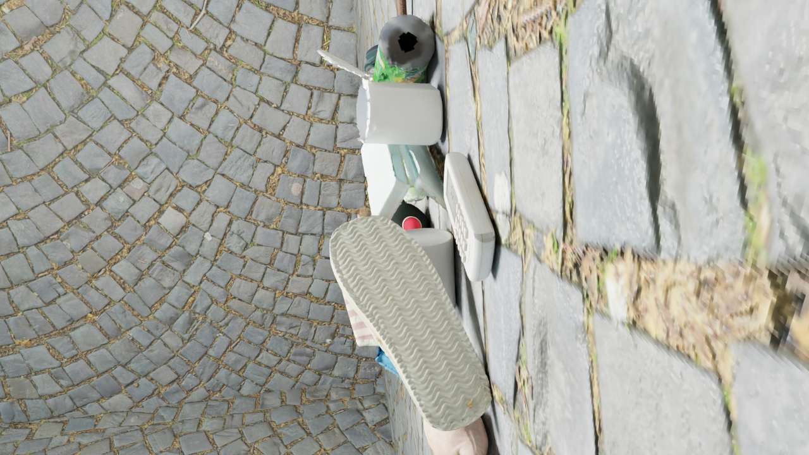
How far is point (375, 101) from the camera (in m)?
0.661
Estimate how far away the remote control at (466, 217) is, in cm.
57.1
